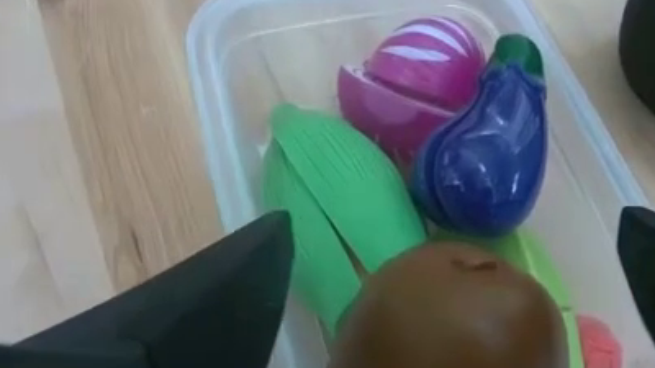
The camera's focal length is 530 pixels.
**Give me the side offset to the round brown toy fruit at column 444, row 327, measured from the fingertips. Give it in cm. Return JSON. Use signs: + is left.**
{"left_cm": 0.4}

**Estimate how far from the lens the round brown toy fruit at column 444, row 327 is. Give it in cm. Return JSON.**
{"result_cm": 9.6}

